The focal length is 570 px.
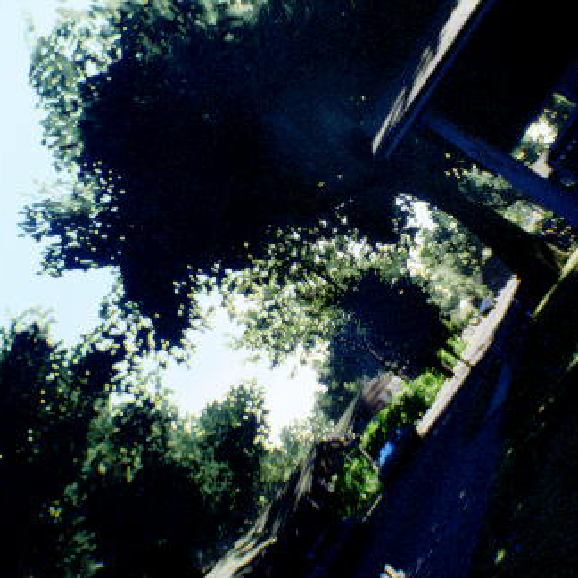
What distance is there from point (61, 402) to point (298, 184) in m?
20.5

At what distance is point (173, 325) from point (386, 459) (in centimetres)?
1452

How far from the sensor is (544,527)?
822 centimetres

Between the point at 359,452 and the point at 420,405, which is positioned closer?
the point at 420,405

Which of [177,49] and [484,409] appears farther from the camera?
[177,49]

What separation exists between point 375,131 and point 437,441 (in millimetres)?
22266

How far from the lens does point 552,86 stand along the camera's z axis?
47.9 feet

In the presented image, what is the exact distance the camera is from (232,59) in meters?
23.7

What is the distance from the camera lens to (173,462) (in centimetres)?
5303

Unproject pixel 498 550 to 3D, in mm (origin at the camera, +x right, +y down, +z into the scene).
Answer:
(3298, 4023, 9262)

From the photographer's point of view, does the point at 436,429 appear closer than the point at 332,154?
Yes

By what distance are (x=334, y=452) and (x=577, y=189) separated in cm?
3468

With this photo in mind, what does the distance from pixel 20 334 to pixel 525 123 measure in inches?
1161

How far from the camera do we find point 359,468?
130ft

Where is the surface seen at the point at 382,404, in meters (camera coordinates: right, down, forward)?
(11.15, 13.17, 68.48)

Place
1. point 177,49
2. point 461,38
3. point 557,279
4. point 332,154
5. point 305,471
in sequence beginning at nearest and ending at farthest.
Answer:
point 461,38
point 177,49
point 557,279
point 332,154
point 305,471

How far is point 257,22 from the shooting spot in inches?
945

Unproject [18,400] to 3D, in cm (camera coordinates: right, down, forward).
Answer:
(-1394, 557, 3244)

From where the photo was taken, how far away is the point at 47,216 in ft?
124

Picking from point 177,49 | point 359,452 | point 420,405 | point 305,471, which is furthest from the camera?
point 359,452

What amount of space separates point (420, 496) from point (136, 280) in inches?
759

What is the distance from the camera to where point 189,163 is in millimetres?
24635

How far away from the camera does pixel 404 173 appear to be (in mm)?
31858
